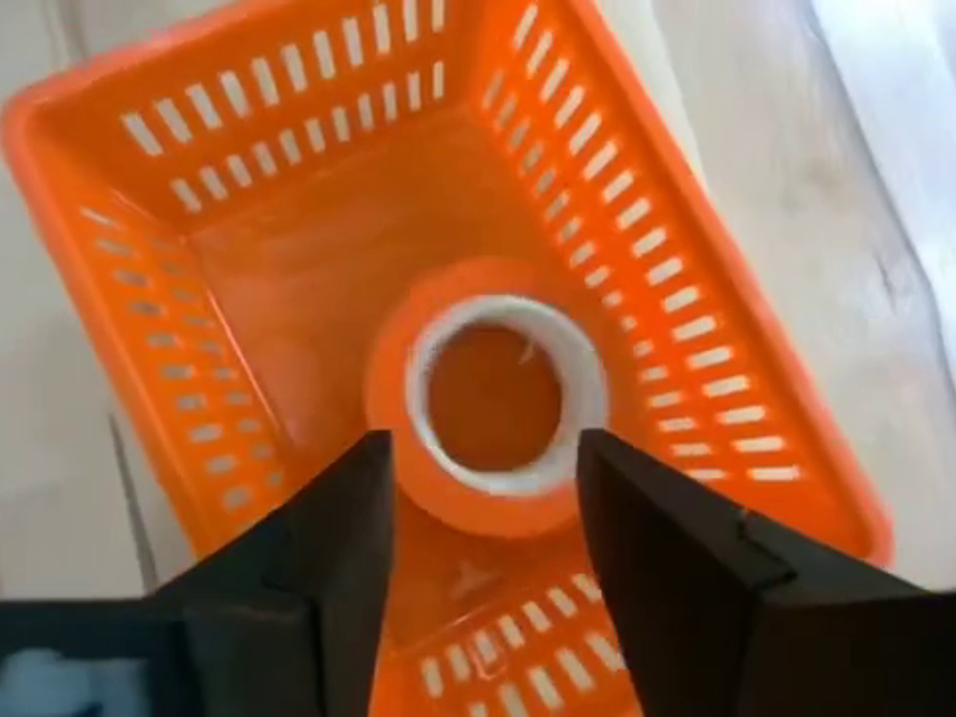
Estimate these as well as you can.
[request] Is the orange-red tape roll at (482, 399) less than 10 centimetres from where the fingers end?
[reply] yep
